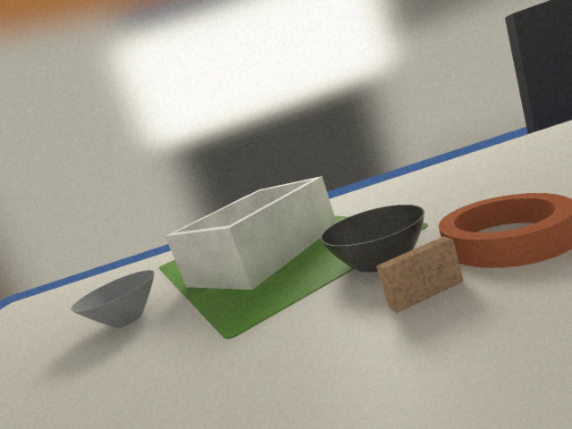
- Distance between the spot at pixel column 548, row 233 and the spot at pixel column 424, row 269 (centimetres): 9.2
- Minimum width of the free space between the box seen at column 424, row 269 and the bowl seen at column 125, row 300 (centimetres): 27.1
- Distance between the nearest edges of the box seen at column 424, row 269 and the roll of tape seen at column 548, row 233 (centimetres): 2.1
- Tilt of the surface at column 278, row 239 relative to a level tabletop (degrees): 90
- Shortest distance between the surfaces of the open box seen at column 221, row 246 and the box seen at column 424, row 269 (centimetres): 16.9
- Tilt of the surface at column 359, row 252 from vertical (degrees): 24
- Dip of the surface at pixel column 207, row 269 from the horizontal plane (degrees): 90
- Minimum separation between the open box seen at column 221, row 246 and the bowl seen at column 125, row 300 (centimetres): 3.0
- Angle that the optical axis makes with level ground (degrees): 12
